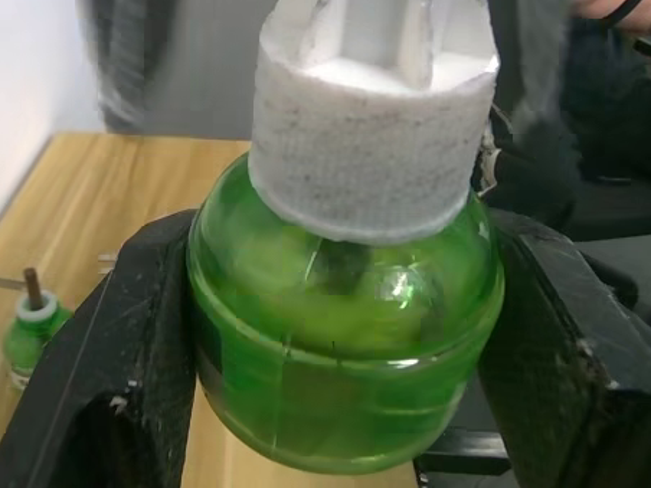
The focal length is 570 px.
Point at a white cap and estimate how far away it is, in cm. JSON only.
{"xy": [376, 71], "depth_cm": 5.5}
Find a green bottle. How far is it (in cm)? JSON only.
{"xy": [337, 349], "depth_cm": 6.3}
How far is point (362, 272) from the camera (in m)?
0.062
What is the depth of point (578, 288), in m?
0.066
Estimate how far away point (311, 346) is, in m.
0.063
